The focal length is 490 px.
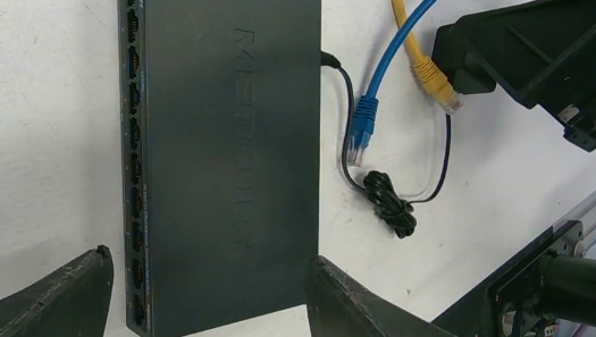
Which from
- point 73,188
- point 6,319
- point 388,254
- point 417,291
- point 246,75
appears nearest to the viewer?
point 6,319

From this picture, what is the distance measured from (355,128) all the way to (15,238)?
0.204 m

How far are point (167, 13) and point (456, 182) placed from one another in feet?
0.938

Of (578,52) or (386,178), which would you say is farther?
(386,178)

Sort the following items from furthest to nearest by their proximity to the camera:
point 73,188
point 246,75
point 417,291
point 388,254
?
point 417,291, point 388,254, point 246,75, point 73,188

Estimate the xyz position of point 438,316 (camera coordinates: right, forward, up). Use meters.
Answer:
(0.110, 0.403, -0.118)

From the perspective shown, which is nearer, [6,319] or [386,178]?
[6,319]

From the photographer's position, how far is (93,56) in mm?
199

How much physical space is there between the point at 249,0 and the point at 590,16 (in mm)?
188

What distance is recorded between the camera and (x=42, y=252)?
0.184m

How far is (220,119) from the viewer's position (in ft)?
0.709

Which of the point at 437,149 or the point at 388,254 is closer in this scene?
the point at 388,254

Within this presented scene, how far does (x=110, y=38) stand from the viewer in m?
0.204

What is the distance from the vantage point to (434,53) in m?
0.372

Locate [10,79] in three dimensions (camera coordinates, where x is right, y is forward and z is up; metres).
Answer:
(-0.109, 0.175, 0.034)

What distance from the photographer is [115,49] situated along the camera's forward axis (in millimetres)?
206

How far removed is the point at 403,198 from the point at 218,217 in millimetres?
179

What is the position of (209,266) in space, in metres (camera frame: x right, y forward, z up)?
(-0.040, 0.214, -0.044)

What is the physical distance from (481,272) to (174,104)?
344 mm

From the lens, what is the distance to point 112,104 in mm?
205

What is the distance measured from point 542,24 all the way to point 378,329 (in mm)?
272

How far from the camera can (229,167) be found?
0.220m

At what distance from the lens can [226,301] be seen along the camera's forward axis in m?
0.221
